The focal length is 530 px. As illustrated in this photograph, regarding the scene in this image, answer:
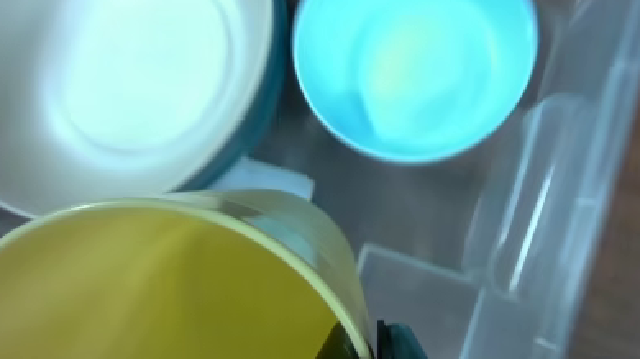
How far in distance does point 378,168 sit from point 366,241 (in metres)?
0.045

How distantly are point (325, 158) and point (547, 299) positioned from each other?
0.156 metres

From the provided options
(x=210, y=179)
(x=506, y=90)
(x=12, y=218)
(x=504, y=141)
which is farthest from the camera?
(x=12, y=218)

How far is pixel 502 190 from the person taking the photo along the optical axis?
0.307 meters

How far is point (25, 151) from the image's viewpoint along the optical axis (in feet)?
1.045

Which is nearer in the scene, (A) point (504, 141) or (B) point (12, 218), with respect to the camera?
(A) point (504, 141)

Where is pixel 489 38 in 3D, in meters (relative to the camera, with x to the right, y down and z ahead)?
(0.096, -0.079, 0.287)

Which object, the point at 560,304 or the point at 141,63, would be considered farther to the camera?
the point at 141,63

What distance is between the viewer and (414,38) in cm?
30.0

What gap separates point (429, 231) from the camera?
0.316 meters

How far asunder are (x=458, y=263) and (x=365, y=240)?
0.057 meters

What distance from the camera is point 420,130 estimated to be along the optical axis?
0.969 feet

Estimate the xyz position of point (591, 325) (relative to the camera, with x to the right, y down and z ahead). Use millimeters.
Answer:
(155, 84, 292)

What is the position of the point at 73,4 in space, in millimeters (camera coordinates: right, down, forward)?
(-152, -109, 342)

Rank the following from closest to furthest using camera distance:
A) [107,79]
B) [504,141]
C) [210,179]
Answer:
[210,179], [504,141], [107,79]

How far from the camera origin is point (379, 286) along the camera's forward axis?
0.321 meters

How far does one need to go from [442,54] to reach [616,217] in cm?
13.8

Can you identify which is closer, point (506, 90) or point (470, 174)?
point (506, 90)

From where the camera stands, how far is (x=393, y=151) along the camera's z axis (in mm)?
270

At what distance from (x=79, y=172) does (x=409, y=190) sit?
189mm

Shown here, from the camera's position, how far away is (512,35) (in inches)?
10.30

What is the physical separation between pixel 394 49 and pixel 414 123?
45mm

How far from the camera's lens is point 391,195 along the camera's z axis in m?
0.322
